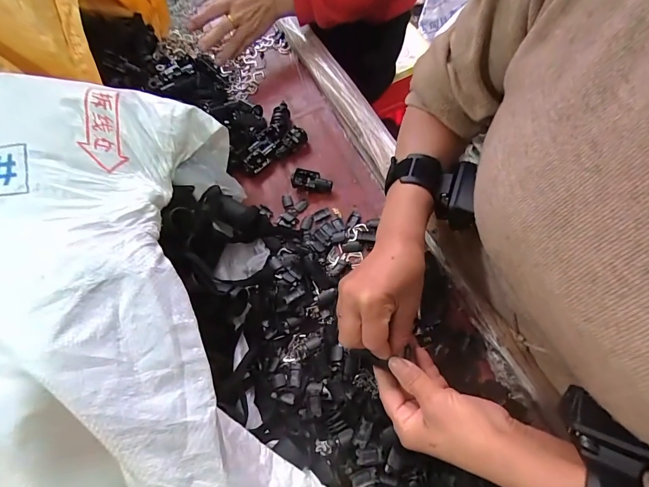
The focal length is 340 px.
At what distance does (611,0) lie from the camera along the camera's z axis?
172 millimetres

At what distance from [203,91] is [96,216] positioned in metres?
0.315

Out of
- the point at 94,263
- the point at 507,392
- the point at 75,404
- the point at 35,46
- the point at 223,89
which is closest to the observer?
the point at 75,404

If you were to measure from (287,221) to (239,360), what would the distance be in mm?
183

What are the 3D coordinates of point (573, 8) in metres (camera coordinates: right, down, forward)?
(0.135, -0.127, 0.187)

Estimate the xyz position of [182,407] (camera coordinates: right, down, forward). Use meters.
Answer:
(-0.092, 0.107, 0.222)

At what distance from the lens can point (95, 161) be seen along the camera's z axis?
0.344 metres

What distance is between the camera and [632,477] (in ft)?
0.702

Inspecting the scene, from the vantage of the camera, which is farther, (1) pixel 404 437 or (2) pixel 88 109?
(2) pixel 88 109

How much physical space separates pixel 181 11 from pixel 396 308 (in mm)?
754

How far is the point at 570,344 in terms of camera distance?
19.6cm

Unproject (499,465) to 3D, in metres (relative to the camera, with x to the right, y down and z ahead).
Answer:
(0.118, 0.150, 0.222)

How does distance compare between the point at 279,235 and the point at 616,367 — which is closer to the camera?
the point at 616,367

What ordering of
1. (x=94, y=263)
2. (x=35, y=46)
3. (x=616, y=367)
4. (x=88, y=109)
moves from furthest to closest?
(x=35, y=46) > (x=88, y=109) > (x=94, y=263) > (x=616, y=367)

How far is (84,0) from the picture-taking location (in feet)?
1.847

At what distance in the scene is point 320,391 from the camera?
32.6cm

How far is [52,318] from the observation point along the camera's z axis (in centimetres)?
22.1

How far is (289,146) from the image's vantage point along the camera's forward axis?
497mm

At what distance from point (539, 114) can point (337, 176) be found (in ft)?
0.949

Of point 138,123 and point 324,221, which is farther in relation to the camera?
point 324,221

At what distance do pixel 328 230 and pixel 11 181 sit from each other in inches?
12.19

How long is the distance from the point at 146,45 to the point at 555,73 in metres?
0.617

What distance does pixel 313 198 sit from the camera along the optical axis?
460 mm
